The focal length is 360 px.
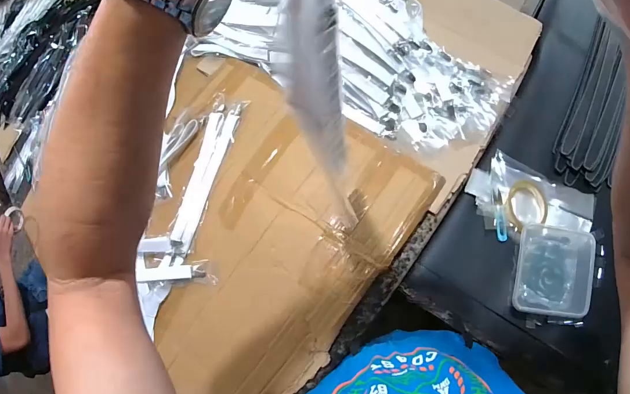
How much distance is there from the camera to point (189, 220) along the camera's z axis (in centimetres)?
71.3

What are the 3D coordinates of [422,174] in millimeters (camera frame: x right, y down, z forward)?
(200, -43, 645)

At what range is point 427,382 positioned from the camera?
32.5cm

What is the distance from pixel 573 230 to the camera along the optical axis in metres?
0.571

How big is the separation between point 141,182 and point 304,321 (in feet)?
1.525

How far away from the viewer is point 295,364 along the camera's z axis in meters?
0.593

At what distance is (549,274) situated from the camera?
546 millimetres

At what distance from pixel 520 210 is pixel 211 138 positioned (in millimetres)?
669

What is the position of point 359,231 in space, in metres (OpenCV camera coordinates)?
(0.081, 0.062, 0.638)

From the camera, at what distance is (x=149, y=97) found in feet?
0.595

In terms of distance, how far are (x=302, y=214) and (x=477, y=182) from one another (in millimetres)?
349

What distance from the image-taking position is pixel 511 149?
65.2 cm

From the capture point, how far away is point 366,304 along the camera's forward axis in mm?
616

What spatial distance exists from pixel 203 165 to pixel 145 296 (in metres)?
0.307

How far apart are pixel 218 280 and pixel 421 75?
0.572 metres

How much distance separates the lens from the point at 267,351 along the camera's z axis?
1.977 ft

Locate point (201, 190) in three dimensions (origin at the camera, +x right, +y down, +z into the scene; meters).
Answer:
(-0.239, -0.014, 0.726)
